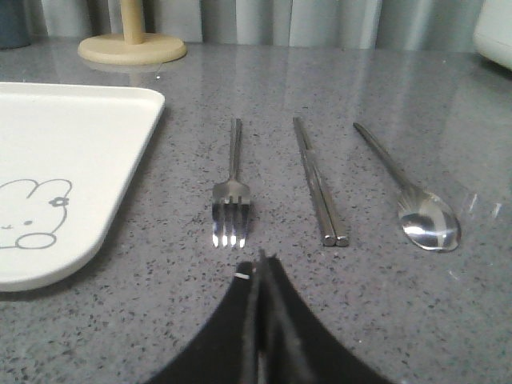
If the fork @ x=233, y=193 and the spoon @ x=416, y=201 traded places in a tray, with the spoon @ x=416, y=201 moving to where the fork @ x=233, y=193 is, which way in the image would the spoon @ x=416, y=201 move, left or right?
left
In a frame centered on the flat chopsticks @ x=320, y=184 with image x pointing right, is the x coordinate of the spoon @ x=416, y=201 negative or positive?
positive
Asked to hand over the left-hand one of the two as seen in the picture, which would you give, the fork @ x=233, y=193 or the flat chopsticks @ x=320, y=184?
the fork
